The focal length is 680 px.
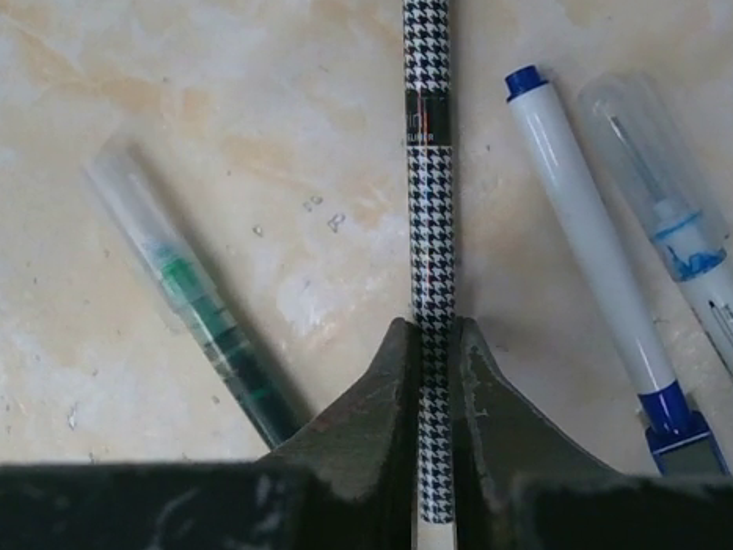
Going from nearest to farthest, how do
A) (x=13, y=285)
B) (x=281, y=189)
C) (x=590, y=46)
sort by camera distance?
1. (x=590, y=46)
2. (x=281, y=189)
3. (x=13, y=285)

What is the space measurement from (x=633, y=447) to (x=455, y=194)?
69mm

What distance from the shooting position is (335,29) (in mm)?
148

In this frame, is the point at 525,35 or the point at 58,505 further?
the point at 525,35

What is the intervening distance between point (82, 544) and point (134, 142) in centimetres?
14.4

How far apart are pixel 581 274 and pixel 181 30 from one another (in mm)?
105

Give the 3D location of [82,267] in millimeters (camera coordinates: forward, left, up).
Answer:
(176, 68, 2)

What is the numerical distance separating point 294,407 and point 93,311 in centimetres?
5.6

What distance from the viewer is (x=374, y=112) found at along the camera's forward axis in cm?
14.9

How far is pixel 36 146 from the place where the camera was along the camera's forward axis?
0.569 feet

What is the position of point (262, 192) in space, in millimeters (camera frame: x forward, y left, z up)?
(159, 23, 19)

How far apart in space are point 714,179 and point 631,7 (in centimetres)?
3.9

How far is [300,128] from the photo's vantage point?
0.506 ft

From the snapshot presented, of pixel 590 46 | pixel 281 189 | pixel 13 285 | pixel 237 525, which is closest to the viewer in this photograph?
pixel 237 525

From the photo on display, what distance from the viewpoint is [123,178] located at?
168 millimetres

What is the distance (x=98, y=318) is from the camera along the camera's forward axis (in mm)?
177

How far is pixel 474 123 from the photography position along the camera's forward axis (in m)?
0.143

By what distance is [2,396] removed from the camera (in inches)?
7.45

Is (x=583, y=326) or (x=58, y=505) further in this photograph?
(x=583, y=326)

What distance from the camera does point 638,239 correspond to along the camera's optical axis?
13.7 centimetres

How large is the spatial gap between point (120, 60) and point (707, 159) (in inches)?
5.25

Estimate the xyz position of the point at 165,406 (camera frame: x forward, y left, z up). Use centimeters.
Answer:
(17.6, 4.9, -3.2)
